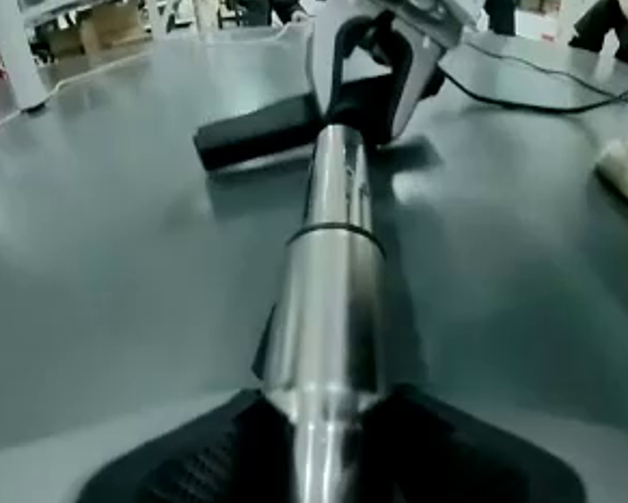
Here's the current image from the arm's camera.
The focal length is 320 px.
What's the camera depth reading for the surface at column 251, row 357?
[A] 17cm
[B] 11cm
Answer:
A
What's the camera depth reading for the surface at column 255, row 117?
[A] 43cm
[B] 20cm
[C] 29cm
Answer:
C
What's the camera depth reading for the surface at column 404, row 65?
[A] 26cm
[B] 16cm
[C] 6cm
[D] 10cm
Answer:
A
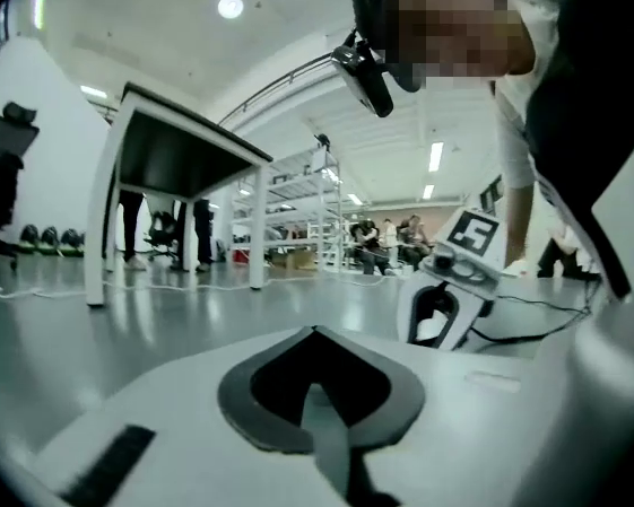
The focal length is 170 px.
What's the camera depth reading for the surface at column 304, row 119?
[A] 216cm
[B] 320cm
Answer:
A
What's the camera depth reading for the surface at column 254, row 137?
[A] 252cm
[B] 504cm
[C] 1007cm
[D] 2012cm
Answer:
A
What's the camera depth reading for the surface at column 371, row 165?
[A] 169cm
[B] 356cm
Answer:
B
